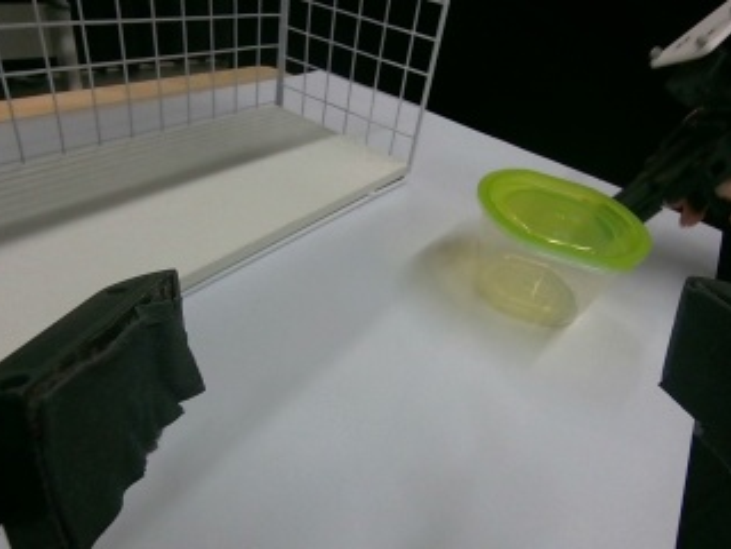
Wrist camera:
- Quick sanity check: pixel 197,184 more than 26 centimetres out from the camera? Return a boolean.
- True
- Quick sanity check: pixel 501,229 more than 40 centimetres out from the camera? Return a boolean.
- False
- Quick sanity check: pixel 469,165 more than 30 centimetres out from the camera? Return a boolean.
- True
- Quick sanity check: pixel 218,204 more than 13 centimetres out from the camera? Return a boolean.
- True
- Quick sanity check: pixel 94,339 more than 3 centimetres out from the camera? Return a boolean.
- True
